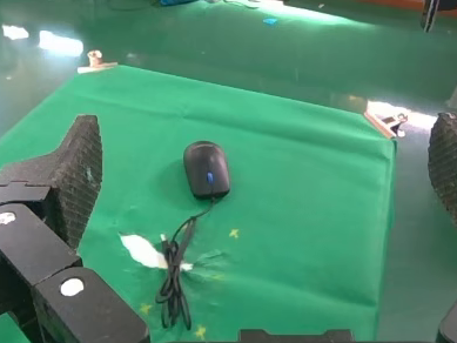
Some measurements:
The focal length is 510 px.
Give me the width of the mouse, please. 6.0 centimeters
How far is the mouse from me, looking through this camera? Approximately 75.5 centimeters.
